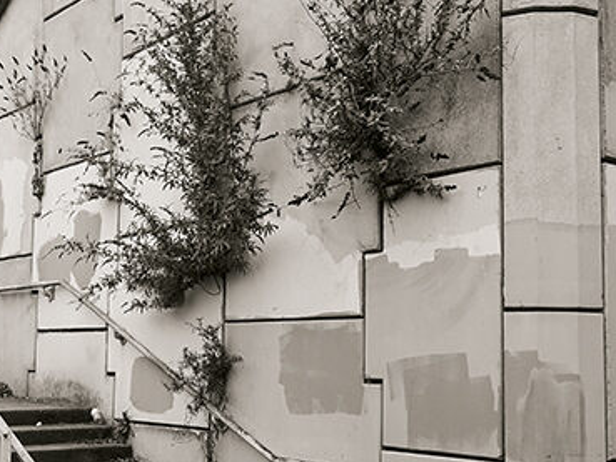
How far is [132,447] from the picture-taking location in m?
6.56

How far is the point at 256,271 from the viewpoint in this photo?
19.1 ft

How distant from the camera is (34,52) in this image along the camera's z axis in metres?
8.38

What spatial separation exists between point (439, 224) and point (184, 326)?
7.26ft

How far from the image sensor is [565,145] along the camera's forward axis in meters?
4.51

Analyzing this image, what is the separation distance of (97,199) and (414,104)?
10.4 feet

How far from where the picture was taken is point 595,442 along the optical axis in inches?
170

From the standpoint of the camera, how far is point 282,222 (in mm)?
5707

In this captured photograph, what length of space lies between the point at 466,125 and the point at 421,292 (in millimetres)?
883

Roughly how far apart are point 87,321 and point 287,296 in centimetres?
229

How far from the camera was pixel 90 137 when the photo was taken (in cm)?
743

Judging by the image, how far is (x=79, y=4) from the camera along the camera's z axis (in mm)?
7829

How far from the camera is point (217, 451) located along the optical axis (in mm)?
5897

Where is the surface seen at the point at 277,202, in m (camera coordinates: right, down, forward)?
(-0.19, -0.18, 5.73)

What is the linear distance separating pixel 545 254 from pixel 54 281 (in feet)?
14.8

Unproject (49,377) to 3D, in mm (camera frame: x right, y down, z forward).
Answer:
(-2171, 1231, 7487)

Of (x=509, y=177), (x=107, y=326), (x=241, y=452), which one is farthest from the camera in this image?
(x=107, y=326)

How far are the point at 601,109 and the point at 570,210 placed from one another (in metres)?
0.56

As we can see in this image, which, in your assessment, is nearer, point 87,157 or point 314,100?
point 314,100

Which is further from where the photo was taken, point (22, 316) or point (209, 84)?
point (22, 316)

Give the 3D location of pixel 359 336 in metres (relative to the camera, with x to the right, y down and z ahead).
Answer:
(0.29, 0.59, 5.14)

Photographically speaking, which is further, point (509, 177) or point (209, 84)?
point (209, 84)

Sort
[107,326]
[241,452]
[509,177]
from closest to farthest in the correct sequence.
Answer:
[509,177]
[241,452]
[107,326]
